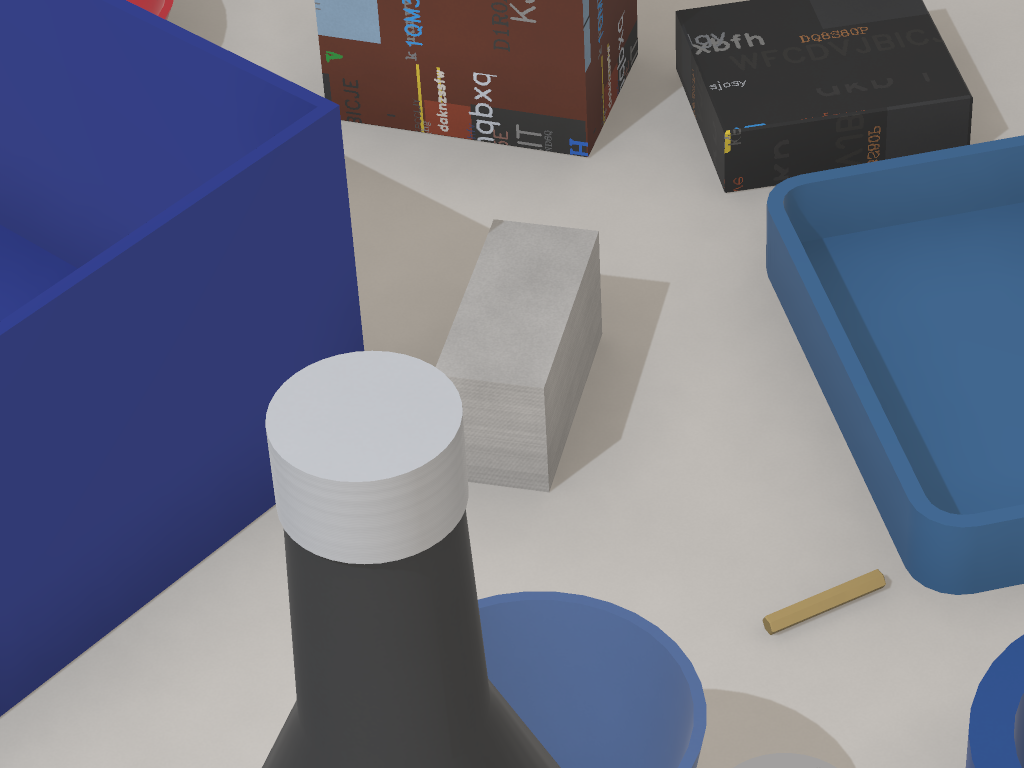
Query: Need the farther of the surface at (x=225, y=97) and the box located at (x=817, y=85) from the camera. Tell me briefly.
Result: The box located at (x=817, y=85).
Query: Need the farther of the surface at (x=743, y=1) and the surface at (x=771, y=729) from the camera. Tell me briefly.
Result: The surface at (x=743, y=1).
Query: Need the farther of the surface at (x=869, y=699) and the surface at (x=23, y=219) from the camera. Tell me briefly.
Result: The surface at (x=23, y=219).
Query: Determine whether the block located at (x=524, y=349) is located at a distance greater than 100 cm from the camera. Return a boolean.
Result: False
